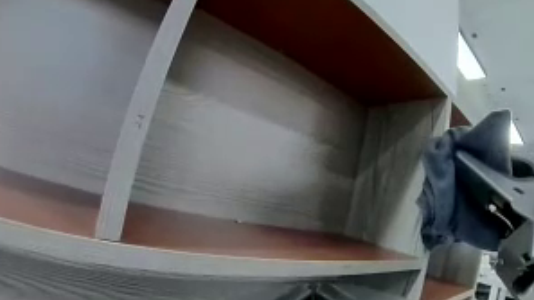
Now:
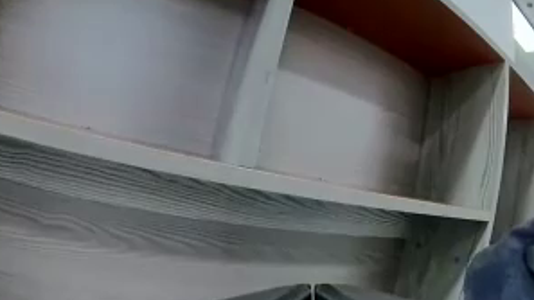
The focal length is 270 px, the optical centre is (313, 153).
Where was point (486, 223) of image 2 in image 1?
[418, 271]
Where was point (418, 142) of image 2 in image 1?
[350, 177]
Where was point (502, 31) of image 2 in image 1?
[446, 64]
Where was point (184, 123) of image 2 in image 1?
[76, 152]
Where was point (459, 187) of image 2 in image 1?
[391, 229]
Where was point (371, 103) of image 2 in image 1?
[299, 133]
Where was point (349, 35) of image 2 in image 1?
[281, 57]
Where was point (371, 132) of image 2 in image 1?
[299, 166]
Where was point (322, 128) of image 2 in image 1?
[242, 162]
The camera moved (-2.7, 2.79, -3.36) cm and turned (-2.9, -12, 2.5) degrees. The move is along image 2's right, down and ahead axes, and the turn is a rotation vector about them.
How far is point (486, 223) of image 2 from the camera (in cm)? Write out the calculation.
In image 1: (418, 271)
Lens distortion: too large to triangulate
Depth: about 30.0 cm
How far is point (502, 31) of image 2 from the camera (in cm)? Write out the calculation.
In image 1: (446, 64)
Lens distortion: too large to triangulate
Depth: about 55.3 cm
